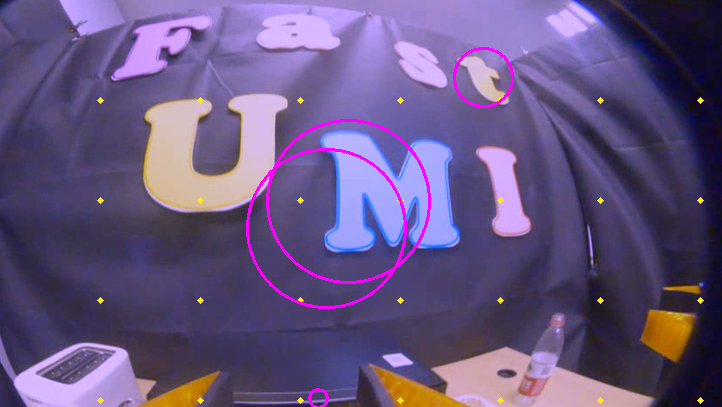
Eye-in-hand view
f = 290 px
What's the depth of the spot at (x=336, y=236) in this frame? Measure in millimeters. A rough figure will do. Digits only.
600

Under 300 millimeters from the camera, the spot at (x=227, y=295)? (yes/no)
No

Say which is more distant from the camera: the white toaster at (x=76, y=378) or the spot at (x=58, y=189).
spot at (x=58, y=189)

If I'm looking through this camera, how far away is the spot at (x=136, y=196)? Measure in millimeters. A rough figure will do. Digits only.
468

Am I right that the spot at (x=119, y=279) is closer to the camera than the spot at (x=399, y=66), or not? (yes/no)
Yes

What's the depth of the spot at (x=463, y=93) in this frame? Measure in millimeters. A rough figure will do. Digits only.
920

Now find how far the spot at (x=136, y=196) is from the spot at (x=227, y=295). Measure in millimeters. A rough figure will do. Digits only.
328

